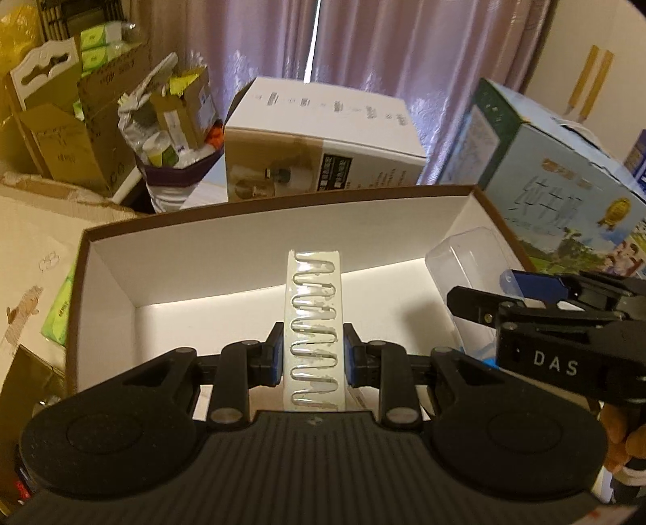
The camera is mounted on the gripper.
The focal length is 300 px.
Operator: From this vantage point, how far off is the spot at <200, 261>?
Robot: 233 millimetres
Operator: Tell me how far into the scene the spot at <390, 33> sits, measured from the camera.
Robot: 879 millimetres
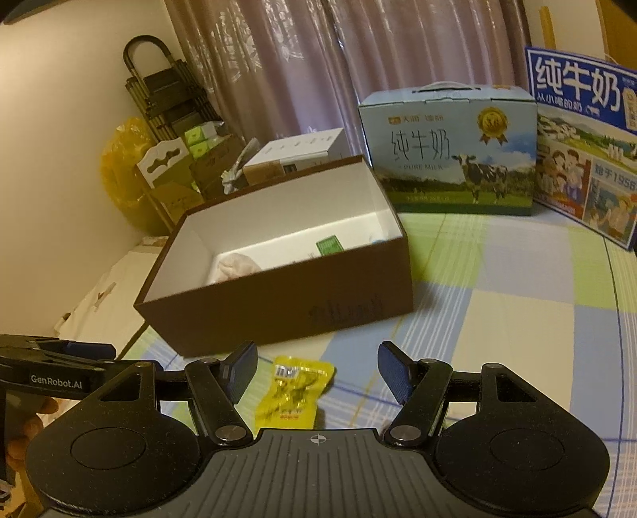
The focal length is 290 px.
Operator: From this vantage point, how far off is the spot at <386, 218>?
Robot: 404 millimetres
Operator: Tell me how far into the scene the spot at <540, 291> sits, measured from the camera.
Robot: 305 millimetres
